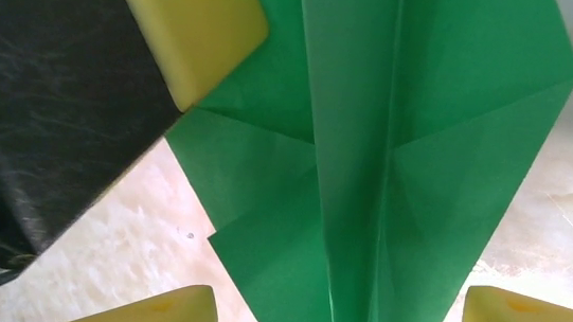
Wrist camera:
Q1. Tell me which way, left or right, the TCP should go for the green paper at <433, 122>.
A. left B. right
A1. B. right

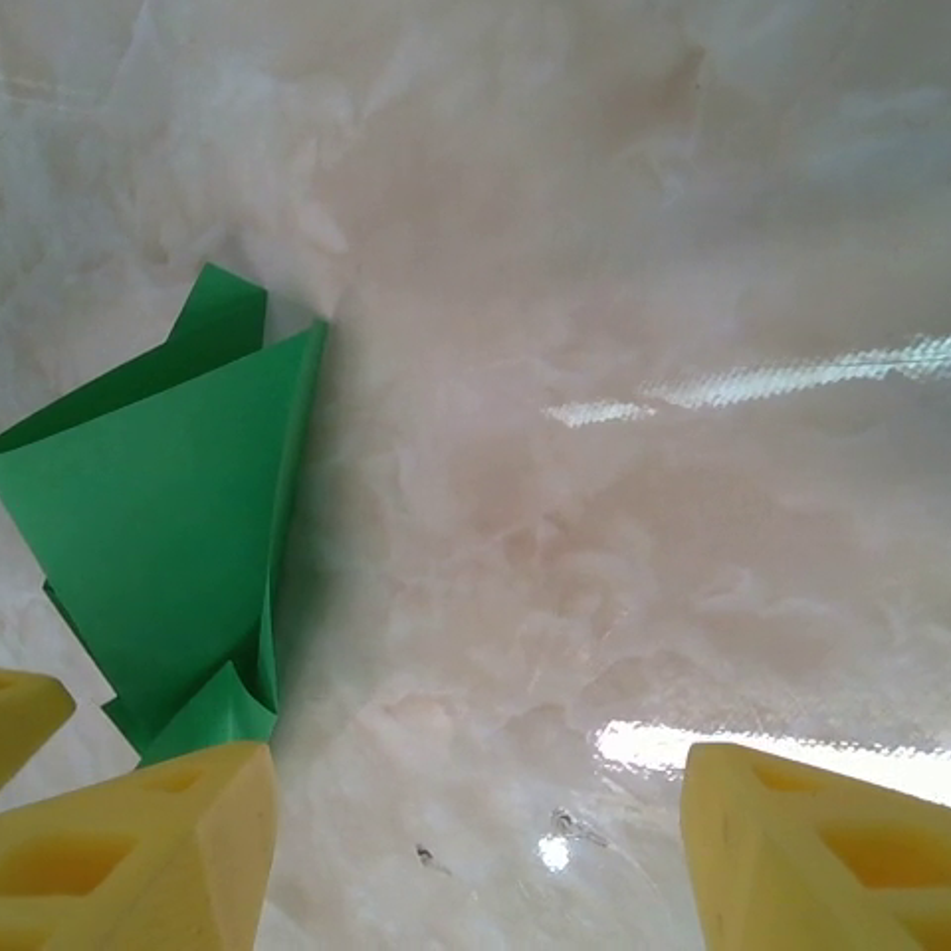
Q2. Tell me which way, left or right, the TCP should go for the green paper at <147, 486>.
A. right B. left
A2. B. left

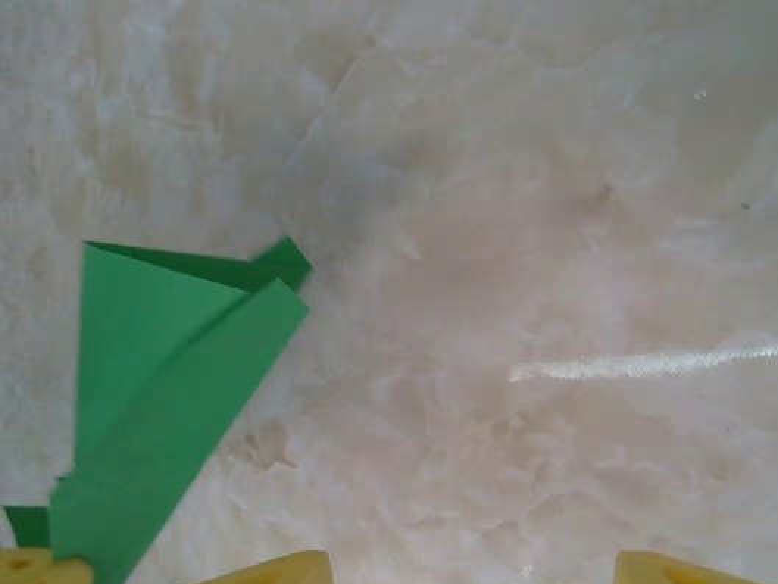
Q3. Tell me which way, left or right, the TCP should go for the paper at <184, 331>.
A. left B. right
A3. A. left

